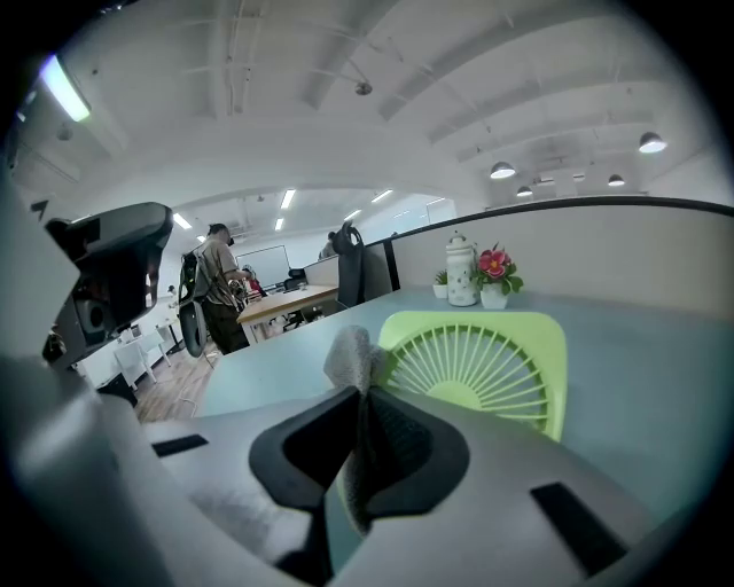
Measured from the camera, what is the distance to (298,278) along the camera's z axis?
7.910 feet

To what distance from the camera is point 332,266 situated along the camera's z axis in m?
1.45

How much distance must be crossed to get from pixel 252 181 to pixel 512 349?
2.61 m

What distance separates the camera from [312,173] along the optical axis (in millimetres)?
2026

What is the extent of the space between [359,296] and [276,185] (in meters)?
2.06

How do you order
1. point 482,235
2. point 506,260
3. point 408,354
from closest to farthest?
point 408,354 → point 506,260 → point 482,235

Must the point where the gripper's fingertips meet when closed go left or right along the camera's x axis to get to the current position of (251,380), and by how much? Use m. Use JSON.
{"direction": "left", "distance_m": 0.222}

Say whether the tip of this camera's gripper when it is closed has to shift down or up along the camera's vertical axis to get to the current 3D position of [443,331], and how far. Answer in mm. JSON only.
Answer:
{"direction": "up", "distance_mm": 27}

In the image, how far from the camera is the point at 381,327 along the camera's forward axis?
0.42 m

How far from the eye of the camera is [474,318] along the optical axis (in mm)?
102

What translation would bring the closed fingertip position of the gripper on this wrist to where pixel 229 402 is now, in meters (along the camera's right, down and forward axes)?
(-0.229, 0.128, 0.113)

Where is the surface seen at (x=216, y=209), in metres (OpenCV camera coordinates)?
(-4.004, -2.336, 3.374)

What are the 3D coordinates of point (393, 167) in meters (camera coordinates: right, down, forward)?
(0.485, -2.400, 2.728)

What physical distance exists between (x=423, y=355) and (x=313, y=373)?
23.1 cm

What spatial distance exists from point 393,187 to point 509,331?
136.39 inches

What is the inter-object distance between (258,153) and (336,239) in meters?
1.98

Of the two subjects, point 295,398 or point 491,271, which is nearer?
point 295,398

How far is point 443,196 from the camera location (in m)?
3.67

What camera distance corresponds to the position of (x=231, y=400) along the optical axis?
0.740 ft

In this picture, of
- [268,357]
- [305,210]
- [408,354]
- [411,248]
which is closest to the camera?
[408,354]

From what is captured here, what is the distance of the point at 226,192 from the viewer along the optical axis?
1508 millimetres

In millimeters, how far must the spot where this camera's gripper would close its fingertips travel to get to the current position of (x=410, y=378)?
46

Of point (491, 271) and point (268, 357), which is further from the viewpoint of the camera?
point (268, 357)

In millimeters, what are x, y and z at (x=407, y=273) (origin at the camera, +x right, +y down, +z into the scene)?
(184, -111, 777)

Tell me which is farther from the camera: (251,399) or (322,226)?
(322,226)

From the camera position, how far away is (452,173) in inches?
145.96

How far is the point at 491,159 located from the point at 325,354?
6264 millimetres
